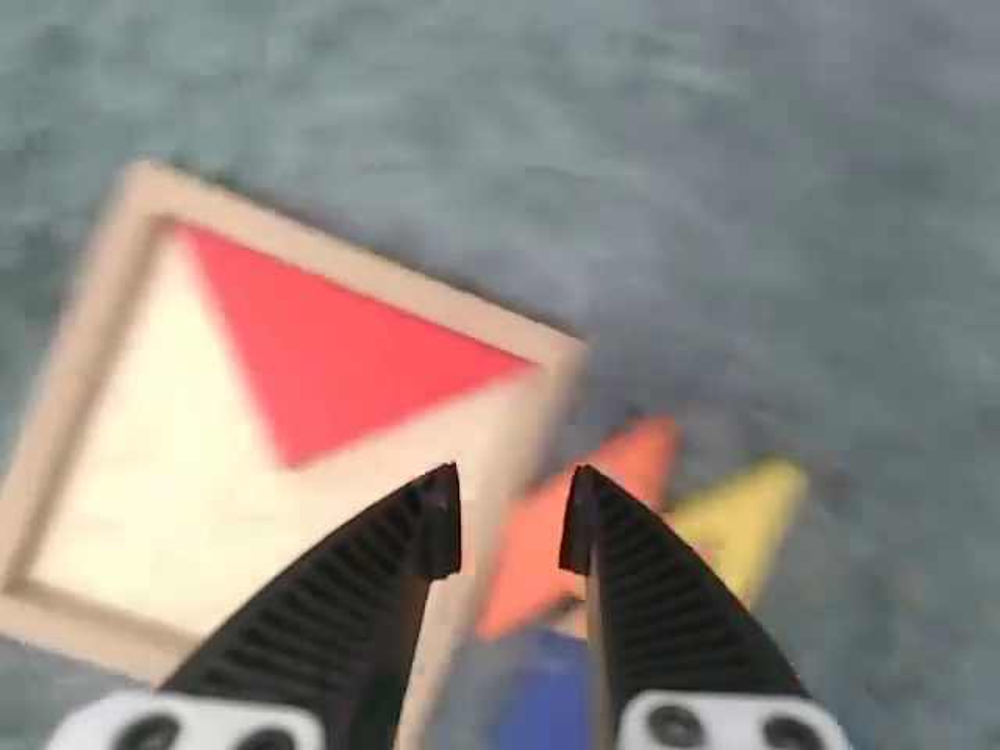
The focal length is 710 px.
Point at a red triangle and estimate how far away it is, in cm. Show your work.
Location: (341, 366)
Edges: (286, 463), (355, 292)
Span in pixels = √((355 - 286)² + (463 - 292)²) = 184 px
Physical span ≈ 4.6 cm
Distance = focal length × physical span / span in pixels = 710 × 4.6 / 184 = 17.7 cm
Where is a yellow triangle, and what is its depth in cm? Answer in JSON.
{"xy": [738, 522], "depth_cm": 18.8}
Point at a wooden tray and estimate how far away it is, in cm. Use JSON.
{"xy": [164, 488], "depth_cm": 18.6}
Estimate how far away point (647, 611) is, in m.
0.09
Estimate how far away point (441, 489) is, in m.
0.12
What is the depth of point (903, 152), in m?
0.19
